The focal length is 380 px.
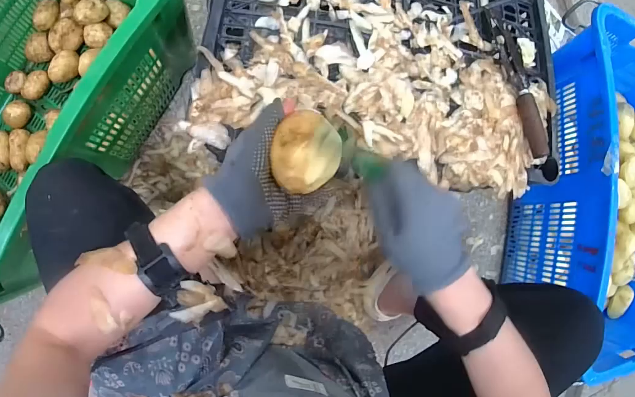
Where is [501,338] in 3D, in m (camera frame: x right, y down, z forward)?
(0.171, 0.134, 0.305)

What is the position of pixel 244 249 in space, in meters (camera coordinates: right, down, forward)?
(-0.132, 0.096, 0.688)

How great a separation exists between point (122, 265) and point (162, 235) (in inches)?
1.64

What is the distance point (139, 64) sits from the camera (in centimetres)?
46.5

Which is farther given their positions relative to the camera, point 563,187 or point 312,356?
point 563,187

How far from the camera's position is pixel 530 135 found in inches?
19.54

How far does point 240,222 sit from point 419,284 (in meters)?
0.165

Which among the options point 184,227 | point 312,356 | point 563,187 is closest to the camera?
point 184,227

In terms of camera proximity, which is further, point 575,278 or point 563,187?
point 563,187

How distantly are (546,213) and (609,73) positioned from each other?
299 mm

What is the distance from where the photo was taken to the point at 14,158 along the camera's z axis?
604 mm

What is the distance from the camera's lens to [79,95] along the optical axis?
1.126 ft

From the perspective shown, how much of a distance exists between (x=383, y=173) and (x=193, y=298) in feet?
0.611

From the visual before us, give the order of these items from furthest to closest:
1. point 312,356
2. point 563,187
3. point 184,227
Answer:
point 563,187
point 312,356
point 184,227

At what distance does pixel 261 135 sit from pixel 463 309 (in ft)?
0.772

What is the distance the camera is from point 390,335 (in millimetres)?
773

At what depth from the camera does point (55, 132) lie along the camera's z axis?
33.7cm

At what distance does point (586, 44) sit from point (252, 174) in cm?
63.7

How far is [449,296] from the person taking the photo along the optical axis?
0.321 meters

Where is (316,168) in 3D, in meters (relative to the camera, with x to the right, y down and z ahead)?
(-0.001, -0.023, 0.291)

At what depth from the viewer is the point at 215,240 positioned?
0.300 metres

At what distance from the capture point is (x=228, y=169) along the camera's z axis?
0.295m
